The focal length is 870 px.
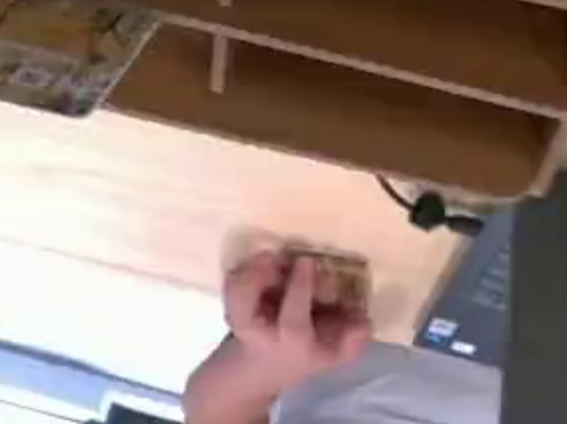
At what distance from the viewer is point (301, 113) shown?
0.852 feet

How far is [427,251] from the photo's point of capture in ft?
1.85

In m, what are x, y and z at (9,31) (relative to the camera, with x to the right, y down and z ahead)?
(-0.071, -0.046, 0.229)

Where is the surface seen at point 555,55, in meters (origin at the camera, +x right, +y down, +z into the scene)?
(0.075, -0.043, 0.243)

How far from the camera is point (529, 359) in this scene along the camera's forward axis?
14.25 inches

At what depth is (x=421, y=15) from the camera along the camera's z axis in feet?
0.81

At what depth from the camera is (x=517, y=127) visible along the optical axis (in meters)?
0.26

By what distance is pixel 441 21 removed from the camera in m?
0.25

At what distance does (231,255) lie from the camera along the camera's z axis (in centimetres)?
64.8

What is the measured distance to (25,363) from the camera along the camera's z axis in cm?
330.4

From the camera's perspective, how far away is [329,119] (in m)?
0.26
